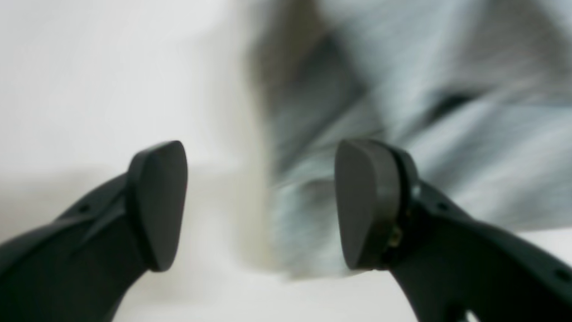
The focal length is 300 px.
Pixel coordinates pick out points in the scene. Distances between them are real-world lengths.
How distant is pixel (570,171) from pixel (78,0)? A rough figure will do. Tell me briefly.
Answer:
Straight line: 0.33 metres.
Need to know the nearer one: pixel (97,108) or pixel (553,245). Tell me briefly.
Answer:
Pixel (553,245).
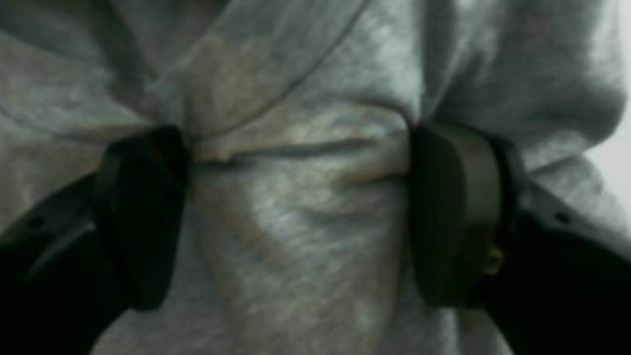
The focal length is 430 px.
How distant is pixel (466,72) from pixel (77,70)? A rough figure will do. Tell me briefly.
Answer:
Straight line: 0.10 metres.
